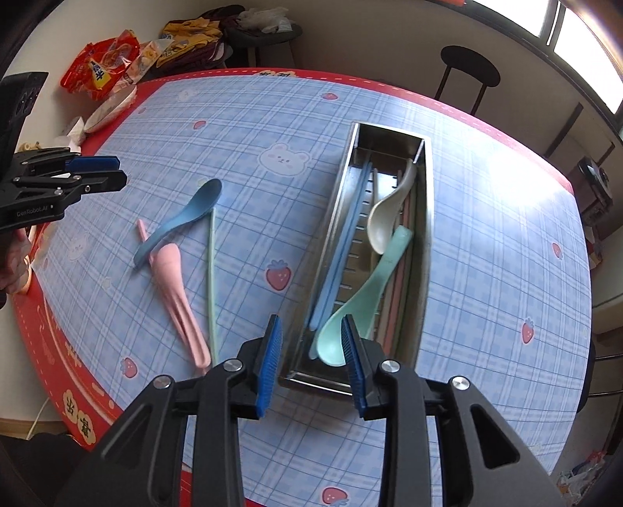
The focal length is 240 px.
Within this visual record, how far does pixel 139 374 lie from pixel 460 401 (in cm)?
28.5

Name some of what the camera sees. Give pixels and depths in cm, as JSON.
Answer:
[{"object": "steel tray", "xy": [426, 234], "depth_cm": 19.1}]

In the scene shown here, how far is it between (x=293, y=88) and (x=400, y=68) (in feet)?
2.715

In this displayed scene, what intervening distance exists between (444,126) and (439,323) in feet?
1.032

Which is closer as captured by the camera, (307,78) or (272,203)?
(272,203)

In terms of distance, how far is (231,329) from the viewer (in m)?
0.211

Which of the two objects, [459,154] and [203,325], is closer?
[203,325]

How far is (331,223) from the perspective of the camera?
7.90 inches

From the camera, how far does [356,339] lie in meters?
0.096

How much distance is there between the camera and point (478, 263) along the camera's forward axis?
0.220m

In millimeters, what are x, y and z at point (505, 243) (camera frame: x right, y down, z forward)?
(244, -19, 226)

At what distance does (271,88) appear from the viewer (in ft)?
1.179

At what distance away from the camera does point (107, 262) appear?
0.806 ft

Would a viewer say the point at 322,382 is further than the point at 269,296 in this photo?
No

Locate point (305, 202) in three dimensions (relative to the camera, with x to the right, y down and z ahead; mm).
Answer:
(-4, -62, 257)

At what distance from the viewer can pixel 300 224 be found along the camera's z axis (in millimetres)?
247

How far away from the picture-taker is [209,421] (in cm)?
5.1

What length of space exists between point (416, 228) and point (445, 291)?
2.74 inches
